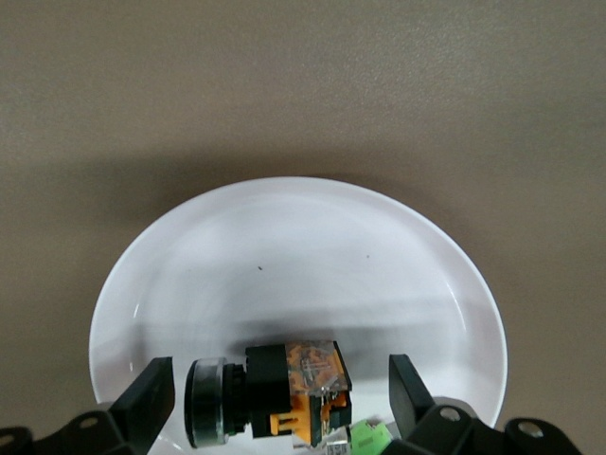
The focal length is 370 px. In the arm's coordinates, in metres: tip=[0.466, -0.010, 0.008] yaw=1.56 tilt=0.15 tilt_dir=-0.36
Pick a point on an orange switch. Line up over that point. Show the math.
Orange switch: at (270, 393)
Where the gripper would land: (281, 362)
Offset right in the image ~ -0.003 m
Offset up in the image ~ -0.002 m
Image right, in the arm's axes = (cos(yaw), sin(yaw)) = (cos(1.56), sin(1.56)) = (0.011, 1.000)
Image up, in the arm's axes = (-sin(yaw), cos(yaw)) = (-1.000, 0.011)
Move = offset right * image right + offset up * image up = -0.003 * (0.011, 1.000) + (-0.002) * (-1.000, 0.011) = (0.002, -0.003) m
Target = tip + move = (0.466, -0.010) + (0.002, -0.003) = (0.468, -0.013) m
Length of the move = sqrt(0.002**2 + (-0.003)**2) = 0.004 m
Lined up already (within 0.02 m)? 0.004 < 0.02, so yes
